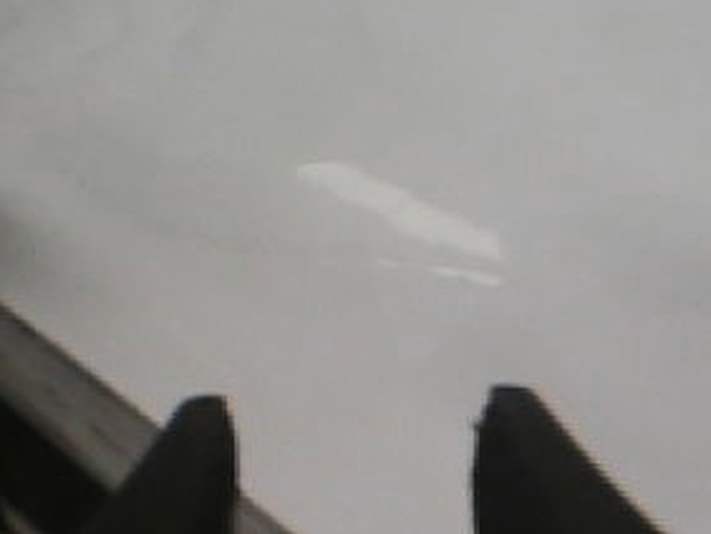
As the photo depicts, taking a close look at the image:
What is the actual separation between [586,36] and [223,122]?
0.10m

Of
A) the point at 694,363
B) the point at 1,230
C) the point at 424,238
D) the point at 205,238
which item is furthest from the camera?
the point at 1,230

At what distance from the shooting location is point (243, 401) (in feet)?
0.96

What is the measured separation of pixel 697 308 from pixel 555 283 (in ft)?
0.09

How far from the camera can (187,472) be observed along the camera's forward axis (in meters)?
0.10

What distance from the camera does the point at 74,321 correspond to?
323 millimetres

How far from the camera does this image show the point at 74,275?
1.066ft

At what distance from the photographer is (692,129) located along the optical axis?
232 millimetres

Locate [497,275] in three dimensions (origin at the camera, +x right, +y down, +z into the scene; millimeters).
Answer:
(29, 2, 254)

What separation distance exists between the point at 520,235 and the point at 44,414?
137 millimetres

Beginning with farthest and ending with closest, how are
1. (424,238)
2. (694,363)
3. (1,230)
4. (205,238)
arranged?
1. (1,230)
2. (205,238)
3. (424,238)
4. (694,363)

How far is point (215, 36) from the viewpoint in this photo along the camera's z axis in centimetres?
30.1

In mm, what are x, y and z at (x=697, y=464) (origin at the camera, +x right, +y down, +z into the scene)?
(62, 36, 230)

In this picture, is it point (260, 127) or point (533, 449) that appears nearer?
point (533, 449)

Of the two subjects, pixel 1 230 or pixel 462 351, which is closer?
pixel 462 351

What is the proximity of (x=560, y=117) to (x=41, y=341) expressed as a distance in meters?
0.15

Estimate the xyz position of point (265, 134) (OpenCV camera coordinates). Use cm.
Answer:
(-2.1, -3.1, 29.1)

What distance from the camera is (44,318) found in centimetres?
32.9

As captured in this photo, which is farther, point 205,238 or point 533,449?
point 205,238

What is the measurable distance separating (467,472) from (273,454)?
0.166 feet

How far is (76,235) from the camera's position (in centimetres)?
32.5

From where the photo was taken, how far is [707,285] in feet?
0.75

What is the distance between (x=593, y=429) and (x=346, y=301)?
0.06m
